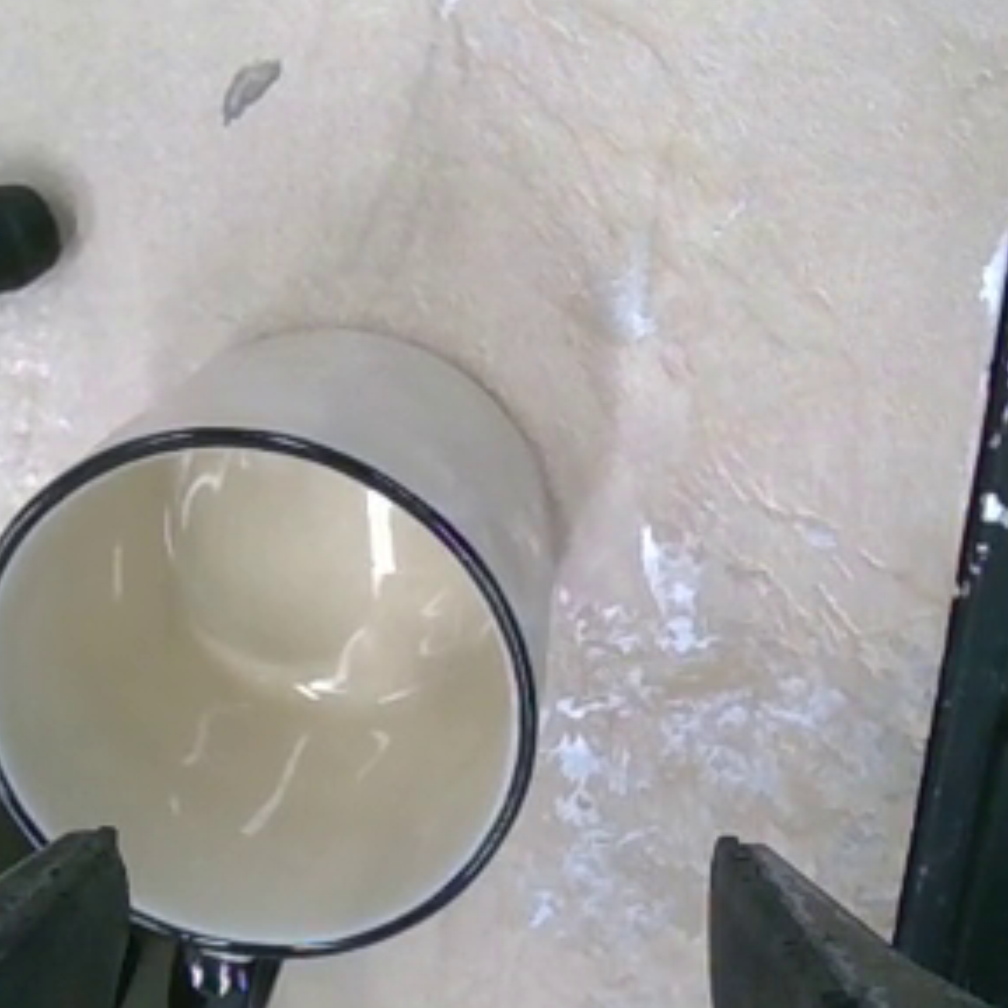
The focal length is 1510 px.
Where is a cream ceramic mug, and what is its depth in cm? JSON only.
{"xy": [260, 607], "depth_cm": 31.5}
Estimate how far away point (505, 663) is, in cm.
22.4
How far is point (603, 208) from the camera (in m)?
0.28
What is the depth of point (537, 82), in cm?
26.9
